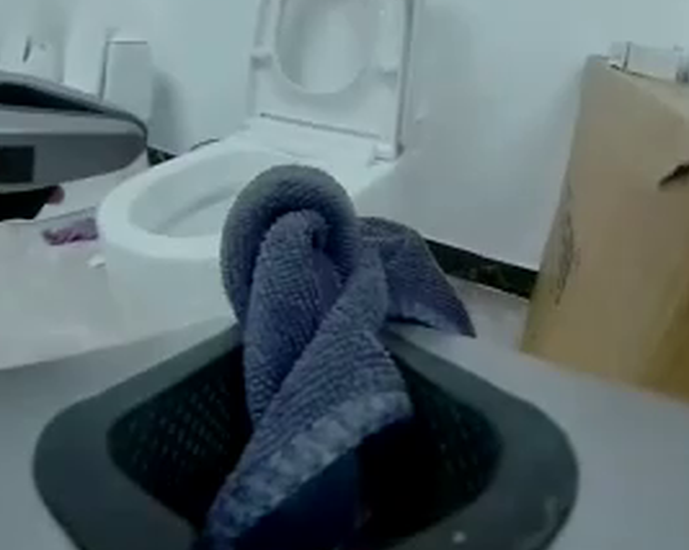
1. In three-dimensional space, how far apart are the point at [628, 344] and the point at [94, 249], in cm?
129.5 centimeters
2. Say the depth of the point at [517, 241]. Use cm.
102.7 centimeters
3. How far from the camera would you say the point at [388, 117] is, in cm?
69.1 centimeters
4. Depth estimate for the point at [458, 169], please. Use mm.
992 millimeters
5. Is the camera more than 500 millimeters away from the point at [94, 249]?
yes
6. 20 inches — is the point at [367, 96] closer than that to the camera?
no
